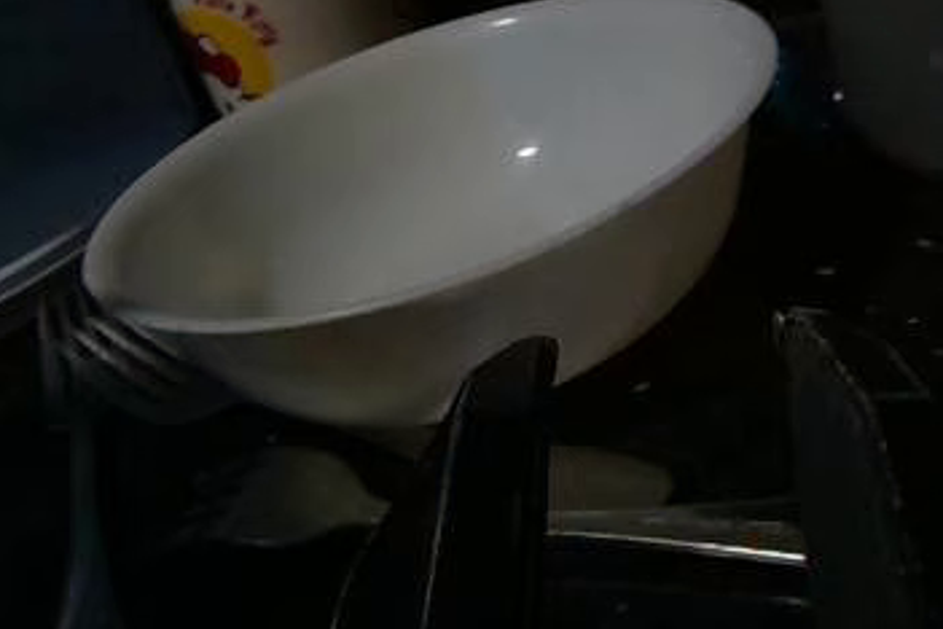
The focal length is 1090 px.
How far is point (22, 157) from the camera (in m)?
0.36
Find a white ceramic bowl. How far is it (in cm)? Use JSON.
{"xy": [506, 176], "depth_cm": 30.7}
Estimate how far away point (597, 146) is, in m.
0.29
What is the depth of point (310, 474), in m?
0.22
